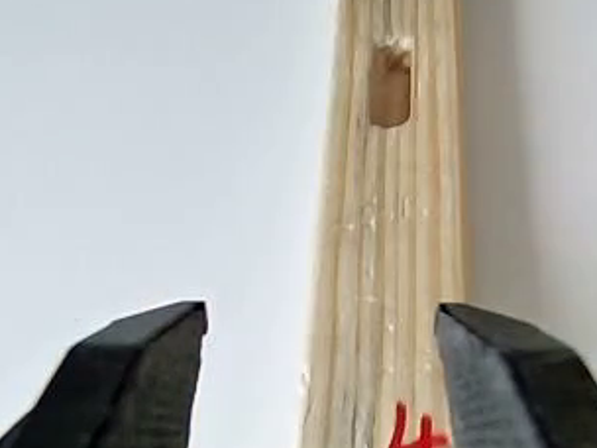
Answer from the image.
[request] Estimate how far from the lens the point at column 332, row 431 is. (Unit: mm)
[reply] 123 mm.
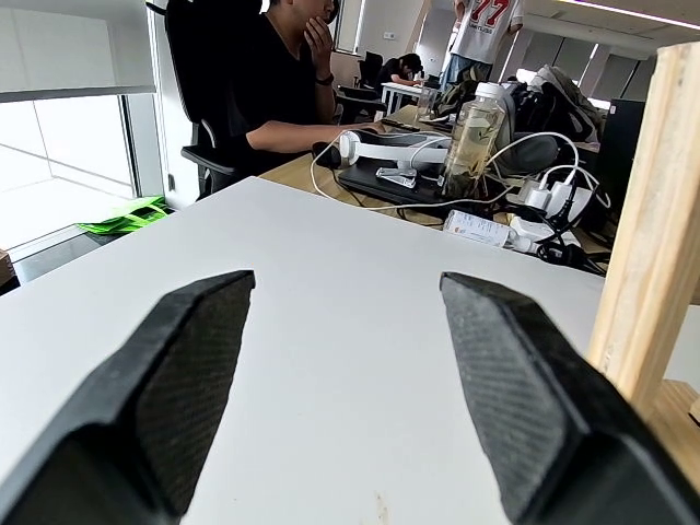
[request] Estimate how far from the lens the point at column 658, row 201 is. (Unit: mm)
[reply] 172 mm.
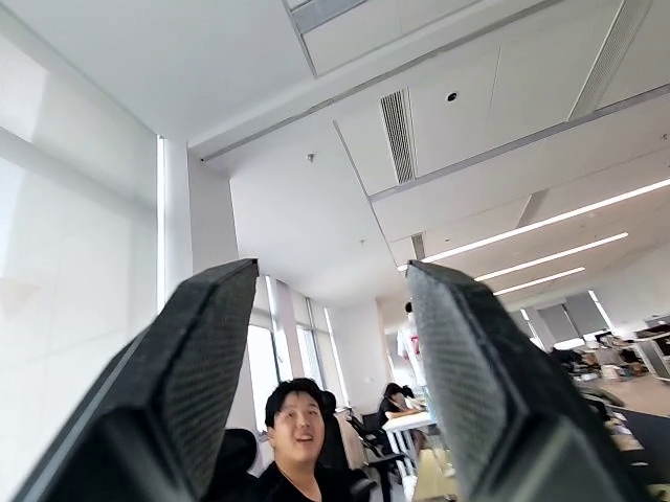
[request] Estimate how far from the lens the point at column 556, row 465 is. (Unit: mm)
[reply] 47 mm.
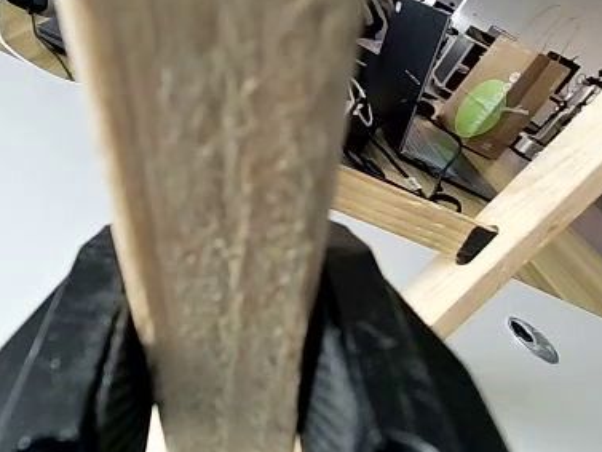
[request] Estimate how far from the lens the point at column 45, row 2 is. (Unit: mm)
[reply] 632 mm.
